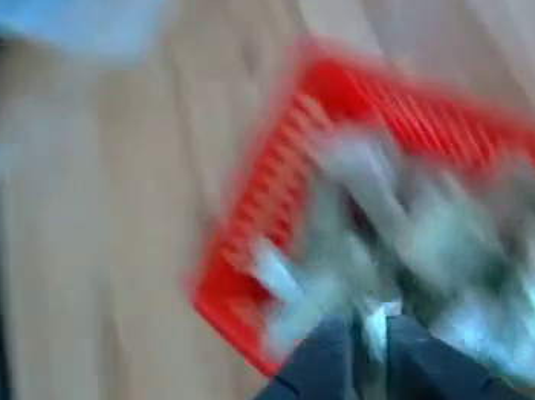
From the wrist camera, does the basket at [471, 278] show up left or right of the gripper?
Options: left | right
right

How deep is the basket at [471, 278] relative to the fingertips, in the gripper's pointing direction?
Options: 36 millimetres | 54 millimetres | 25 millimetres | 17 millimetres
54 millimetres

